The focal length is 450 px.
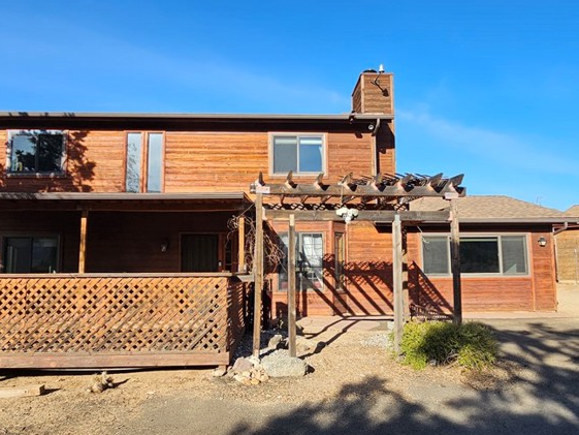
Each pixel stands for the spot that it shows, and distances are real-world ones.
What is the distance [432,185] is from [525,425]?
3.82 meters

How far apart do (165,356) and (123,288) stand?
128 centimetres

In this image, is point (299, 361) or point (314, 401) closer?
point (314, 401)

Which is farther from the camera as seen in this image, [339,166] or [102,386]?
[339,166]

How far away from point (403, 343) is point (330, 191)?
2.78 metres

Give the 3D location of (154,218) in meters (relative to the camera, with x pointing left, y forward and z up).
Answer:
(3.62, 12.13, -0.03)

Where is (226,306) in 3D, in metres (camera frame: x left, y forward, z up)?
(0.99, 7.09, -1.40)

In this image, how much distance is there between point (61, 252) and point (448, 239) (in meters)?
10.7

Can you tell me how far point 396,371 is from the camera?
687 cm

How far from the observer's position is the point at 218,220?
12.1 metres

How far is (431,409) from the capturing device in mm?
5369

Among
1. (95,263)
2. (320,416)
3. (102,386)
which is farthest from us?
(95,263)

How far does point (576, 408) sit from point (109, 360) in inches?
246

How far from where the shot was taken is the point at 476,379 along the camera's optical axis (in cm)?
635

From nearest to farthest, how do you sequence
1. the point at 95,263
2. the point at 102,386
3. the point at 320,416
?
the point at 320,416 < the point at 102,386 < the point at 95,263

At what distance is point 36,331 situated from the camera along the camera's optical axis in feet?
22.5

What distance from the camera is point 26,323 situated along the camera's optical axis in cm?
691

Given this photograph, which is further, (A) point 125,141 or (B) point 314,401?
(A) point 125,141

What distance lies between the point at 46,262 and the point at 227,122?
19.9ft

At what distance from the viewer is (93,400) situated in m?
5.97

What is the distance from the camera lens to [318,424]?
500 centimetres

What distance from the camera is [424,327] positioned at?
7.57 m

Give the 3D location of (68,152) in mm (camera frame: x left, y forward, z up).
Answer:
(5928, 12206, 1743)
